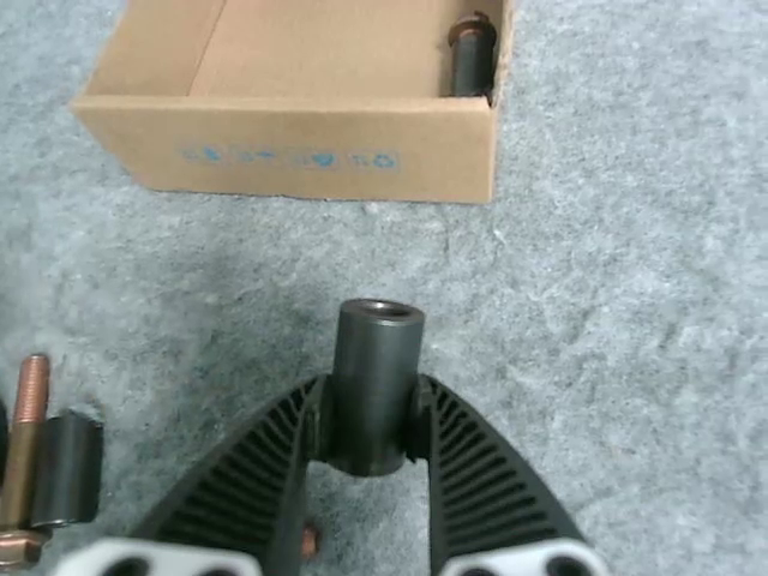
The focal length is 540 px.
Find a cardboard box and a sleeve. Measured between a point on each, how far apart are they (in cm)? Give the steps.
Cardboard box: pixel (300, 156), depth ~ 19.7 cm
Sleeve: pixel (378, 361), depth ~ 11.6 cm
Difference across the image ~ 7.1 cm
Depth difference = 19.7 - 11.6 = 8.1 cm
Straight-line distance = sqrt(difference across the image**2 + depth difference**2) = sqrt(7.1**2 + 8.1**2) = 10.8 cm
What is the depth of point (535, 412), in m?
0.170
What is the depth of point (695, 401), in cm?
16.5
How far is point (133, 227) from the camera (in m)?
0.230
